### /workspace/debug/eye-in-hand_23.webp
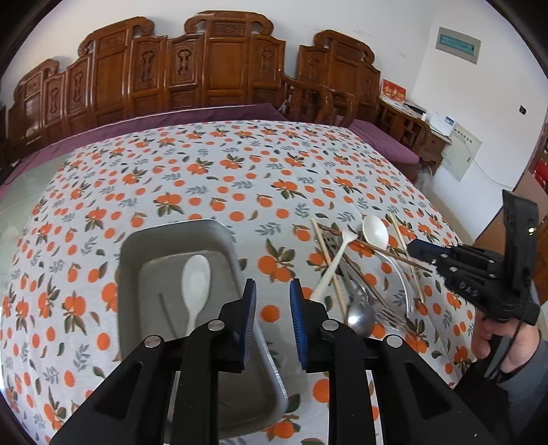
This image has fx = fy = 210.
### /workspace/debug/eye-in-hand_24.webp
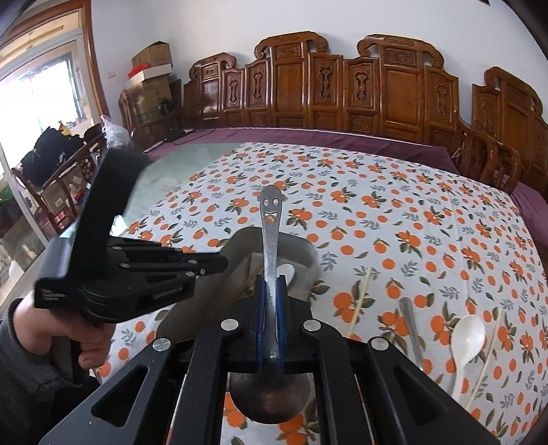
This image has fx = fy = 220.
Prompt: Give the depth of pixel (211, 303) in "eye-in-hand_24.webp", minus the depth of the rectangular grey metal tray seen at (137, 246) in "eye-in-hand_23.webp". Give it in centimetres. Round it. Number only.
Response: 7

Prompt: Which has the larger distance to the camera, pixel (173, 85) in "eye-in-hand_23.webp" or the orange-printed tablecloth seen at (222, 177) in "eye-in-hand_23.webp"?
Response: pixel (173, 85) in "eye-in-hand_23.webp"

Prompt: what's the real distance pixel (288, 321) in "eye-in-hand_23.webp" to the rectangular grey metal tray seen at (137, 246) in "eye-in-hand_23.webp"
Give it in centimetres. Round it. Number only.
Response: 19

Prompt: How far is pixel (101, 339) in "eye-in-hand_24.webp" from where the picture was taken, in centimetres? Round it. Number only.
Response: 12

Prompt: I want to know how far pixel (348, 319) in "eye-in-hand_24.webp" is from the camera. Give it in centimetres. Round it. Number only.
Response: 24

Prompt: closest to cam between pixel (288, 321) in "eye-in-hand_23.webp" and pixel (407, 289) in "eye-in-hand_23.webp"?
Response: pixel (288, 321) in "eye-in-hand_23.webp"

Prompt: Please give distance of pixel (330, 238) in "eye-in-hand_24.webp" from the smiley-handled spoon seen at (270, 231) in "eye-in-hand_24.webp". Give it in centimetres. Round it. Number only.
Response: 23

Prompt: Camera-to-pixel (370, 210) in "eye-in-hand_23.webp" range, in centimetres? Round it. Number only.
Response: 38

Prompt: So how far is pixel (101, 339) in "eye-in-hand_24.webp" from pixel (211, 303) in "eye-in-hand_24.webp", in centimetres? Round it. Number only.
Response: 17

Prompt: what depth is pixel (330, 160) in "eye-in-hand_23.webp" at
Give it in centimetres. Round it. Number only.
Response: 49

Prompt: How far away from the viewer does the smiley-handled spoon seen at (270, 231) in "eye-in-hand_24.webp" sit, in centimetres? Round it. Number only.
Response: 14

